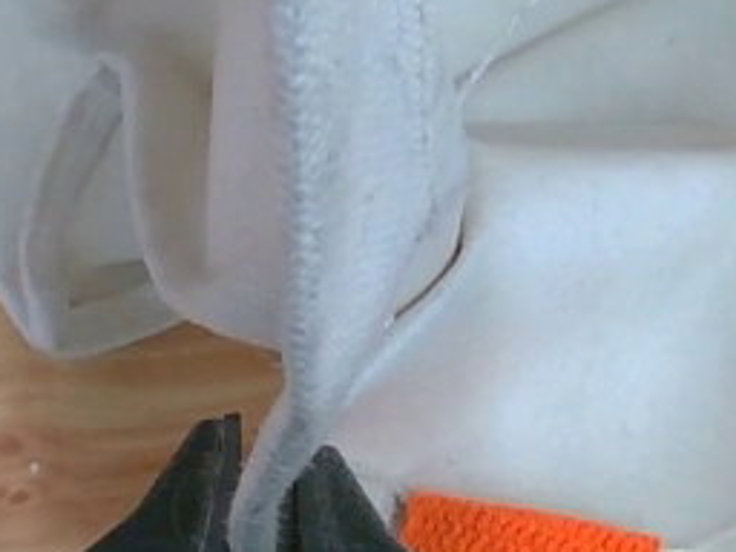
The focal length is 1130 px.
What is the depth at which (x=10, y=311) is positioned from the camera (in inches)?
9.39

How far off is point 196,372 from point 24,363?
0.038 m

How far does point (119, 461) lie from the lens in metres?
0.244

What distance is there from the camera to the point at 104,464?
243 millimetres

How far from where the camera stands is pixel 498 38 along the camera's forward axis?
286 millimetres

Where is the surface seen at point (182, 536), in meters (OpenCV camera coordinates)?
(-0.017, 0.024, 0.102)

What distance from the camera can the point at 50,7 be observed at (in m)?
0.242

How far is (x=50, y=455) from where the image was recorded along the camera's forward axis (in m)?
0.240

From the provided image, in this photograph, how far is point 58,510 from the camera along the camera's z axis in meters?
0.238

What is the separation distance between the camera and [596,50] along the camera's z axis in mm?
294

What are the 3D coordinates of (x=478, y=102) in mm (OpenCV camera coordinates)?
(26, -42, 280)

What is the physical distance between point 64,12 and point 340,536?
6.77 inches

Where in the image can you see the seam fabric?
[332,56]

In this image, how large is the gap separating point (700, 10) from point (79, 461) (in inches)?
7.75
